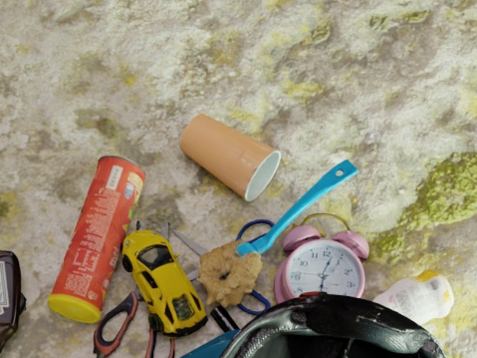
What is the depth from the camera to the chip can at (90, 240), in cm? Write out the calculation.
Opposite edges: (124, 158), (70, 319)
True span across the line of sight ≈ 22.3 cm
Span in the image = √((124 − 70)² + (319 − 158)²) = 170 px
Focal length ≈ 910 px
Depth = focal length × true span / span in the image = 910 × 22.3 / 170 = 119.4 cm
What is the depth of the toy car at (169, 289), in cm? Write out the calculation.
Opposite edges: (135, 229), (188, 335)
True span across the line of sight ≈ 15.0 cm
Span in the image = √((188 − 135)² + (335 − 229)²) = 119 px
Depth = focal length × true span / span in the image = 910 × 15.0 / 119 = 114.7 cm
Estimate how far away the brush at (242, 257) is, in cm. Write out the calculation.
Opposite edges: (347, 159), (212, 307)
True span across the line of sight ≈ 25.5 cm
Span in the image = √((347 − 212)² + (307 − 159)²) = 200 px
Depth = focal length × true span / span in the image = 910 × 25.5 / 200 = 116.0 cm
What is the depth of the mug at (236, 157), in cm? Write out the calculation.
Opposite edges: (187, 124), (270, 181)
True span across the line of sight ≈ 13.6 cm
Span in the image = √((270 − 187)² + (181 − 124)²) = 101 px
Depth = focal length × true span / span in the image = 910 × 13.6 / 101 = 122.5 cm
